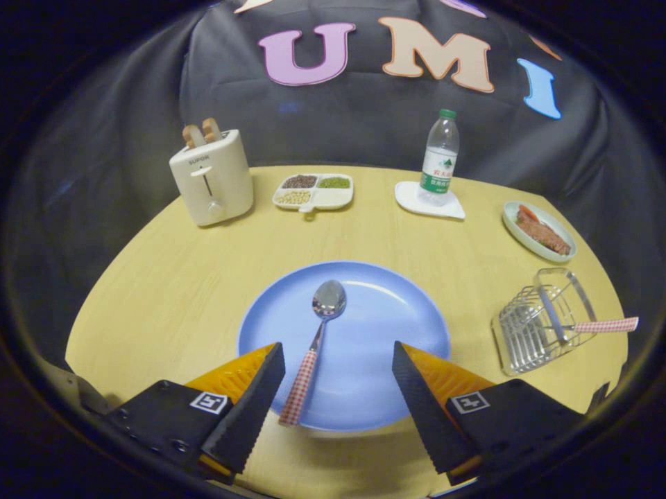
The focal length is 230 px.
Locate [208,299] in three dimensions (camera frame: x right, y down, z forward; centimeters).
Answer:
(-16.8, 7.4, 26.6)

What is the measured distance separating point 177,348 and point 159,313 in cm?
7.7

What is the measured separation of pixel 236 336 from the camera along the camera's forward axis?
8.89 inches

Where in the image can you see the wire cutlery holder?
(540, 326)

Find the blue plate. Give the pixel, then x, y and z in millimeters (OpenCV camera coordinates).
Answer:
(382, 332), at (51, 100, 220)

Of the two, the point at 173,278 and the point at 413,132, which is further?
the point at 413,132

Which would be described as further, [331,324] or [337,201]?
[337,201]

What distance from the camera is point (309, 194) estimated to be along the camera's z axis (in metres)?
0.434

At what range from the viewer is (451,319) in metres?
0.233

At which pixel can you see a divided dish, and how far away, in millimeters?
[314, 191], 438 millimeters

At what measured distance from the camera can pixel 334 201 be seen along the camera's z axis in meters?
0.411

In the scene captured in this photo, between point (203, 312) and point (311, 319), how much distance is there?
0.147m

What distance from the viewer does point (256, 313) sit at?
0.730 feet

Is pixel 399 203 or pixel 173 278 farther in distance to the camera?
pixel 399 203

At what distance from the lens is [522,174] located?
520 millimetres

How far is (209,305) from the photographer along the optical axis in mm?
259

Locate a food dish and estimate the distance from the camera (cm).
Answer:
(540, 233), 31.1 cm

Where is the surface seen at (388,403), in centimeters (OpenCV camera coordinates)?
(4.7, 15.8, 15.3)

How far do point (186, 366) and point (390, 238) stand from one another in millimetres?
356

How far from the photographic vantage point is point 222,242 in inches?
13.93

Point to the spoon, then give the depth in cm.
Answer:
(314, 347), 20.2 cm

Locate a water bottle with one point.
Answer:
(440, 159)

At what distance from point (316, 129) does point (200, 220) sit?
17.86 inches
